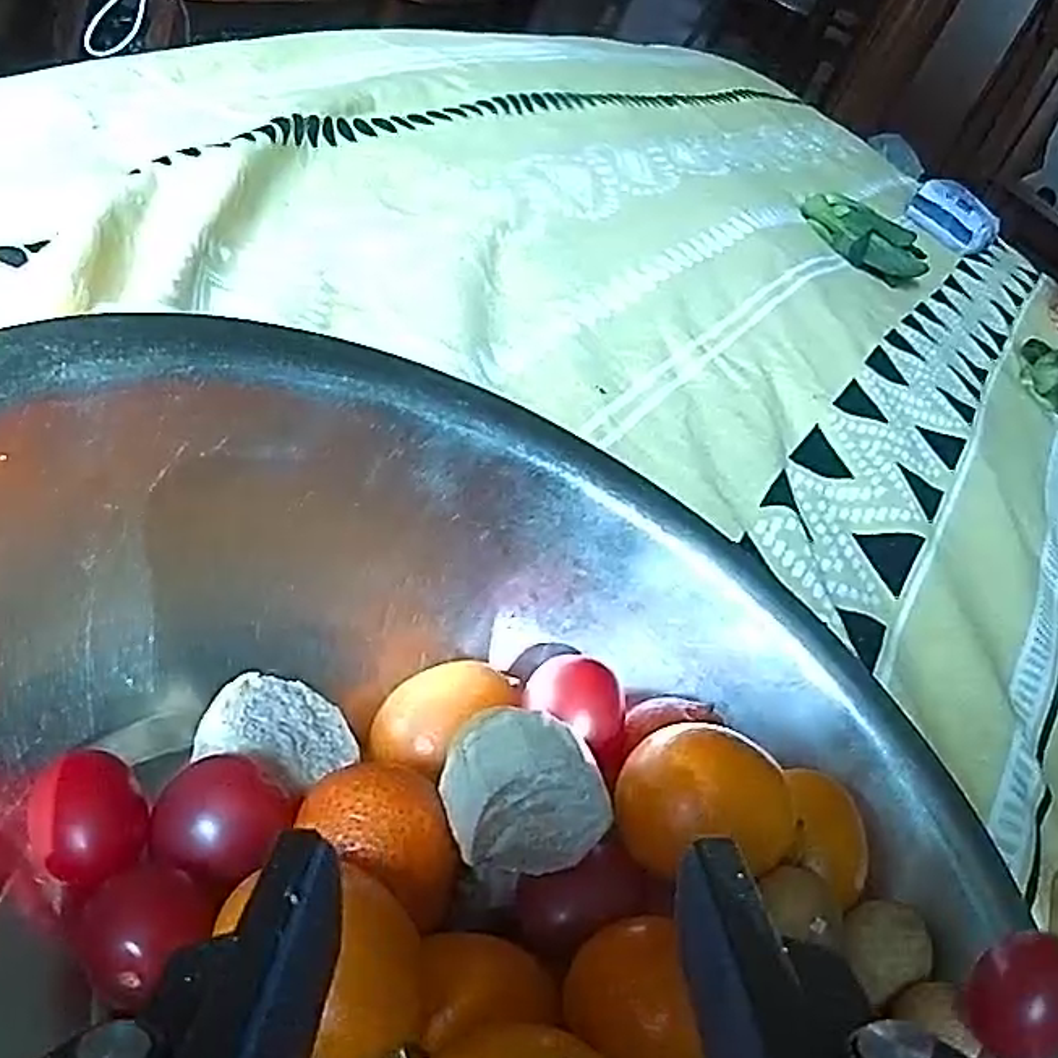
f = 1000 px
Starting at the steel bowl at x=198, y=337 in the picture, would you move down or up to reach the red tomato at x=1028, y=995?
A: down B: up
A: down
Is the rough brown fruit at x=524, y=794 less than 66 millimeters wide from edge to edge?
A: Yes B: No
A: Yes
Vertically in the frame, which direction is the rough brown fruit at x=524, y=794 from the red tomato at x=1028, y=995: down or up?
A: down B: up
B: up
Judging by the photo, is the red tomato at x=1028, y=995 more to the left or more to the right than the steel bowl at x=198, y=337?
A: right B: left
A: right
